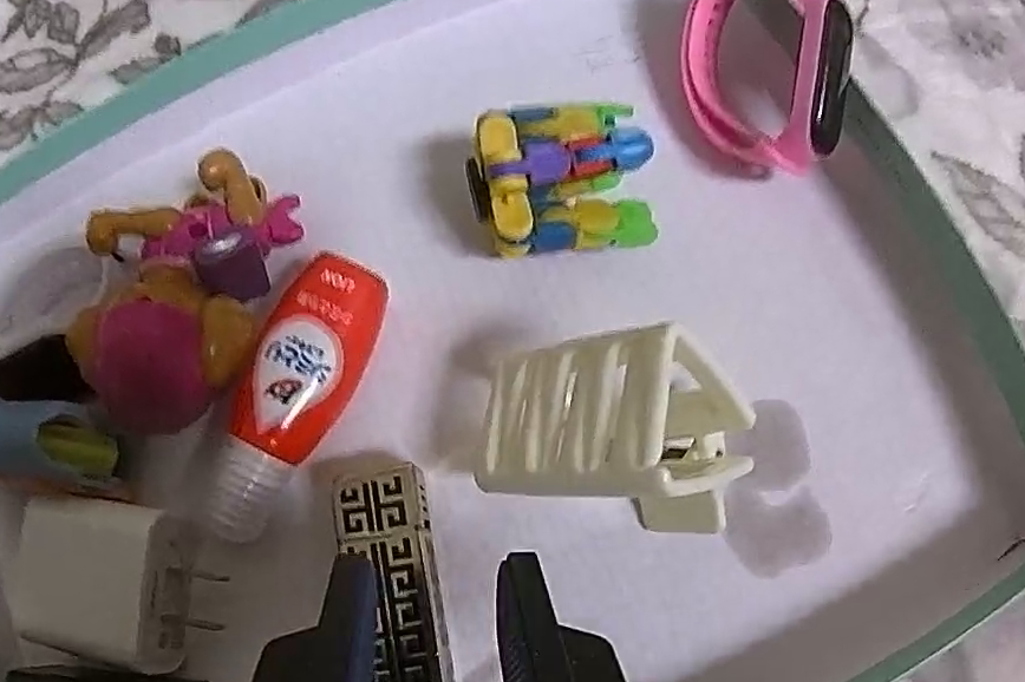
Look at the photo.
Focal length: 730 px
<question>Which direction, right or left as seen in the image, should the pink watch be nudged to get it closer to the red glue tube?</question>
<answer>left</answer>
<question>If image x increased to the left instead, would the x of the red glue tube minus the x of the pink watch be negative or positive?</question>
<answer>positive</answer>
